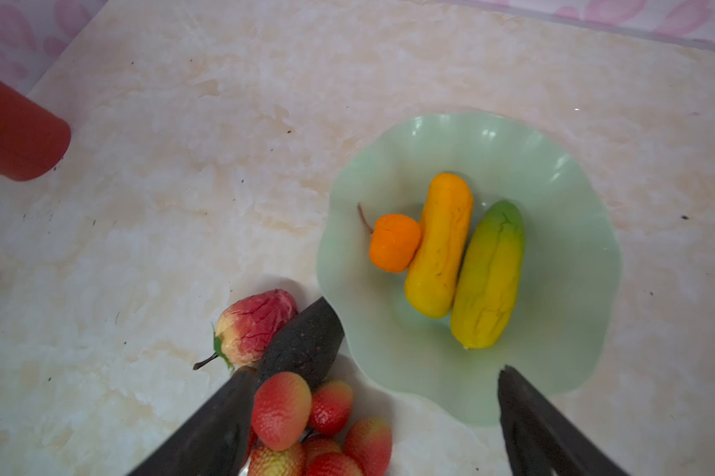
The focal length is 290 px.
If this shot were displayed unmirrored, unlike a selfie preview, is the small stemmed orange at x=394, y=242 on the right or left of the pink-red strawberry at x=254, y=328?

Right

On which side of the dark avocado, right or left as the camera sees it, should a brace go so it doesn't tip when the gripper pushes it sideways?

Left

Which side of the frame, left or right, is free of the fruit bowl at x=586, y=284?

Left

